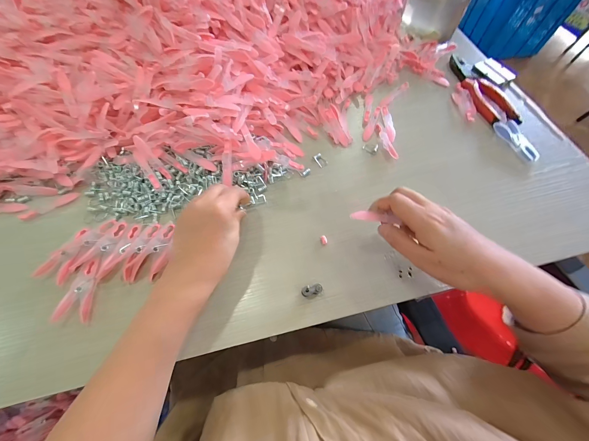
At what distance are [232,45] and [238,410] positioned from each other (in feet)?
1.639

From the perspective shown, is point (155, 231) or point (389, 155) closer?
point (155, 231)

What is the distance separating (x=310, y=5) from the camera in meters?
0.478

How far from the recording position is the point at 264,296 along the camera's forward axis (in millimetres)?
304

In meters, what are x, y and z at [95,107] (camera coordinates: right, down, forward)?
(-0.306, -0.174, 0.385)

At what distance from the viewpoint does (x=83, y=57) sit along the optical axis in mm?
415

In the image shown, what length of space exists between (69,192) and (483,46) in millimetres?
2391

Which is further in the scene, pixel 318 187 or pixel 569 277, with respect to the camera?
pixel 569 277

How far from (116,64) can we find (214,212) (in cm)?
36.2

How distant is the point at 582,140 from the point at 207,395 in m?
2.892

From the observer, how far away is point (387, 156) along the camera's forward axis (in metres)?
0.402

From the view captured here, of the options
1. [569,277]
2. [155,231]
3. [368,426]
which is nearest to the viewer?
[368,426]

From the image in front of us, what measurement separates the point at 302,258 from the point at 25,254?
0.510 meters

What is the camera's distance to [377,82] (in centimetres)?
48.8

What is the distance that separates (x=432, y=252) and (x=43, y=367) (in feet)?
2.307

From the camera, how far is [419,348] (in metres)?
0.353

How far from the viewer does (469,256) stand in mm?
220

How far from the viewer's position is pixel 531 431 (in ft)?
0.747

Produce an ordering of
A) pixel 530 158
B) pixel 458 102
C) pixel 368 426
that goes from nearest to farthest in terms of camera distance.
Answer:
pixel 368 426 < pixel 530 158 < pixel 458 102

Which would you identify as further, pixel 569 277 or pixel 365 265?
pixel 569 277

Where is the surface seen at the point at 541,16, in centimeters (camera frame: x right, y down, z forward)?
(162.1, -133.7, 164.2)

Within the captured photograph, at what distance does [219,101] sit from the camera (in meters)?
0.377

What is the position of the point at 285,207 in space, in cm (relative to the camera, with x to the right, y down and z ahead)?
(-1.3, -1.8, 35.8)
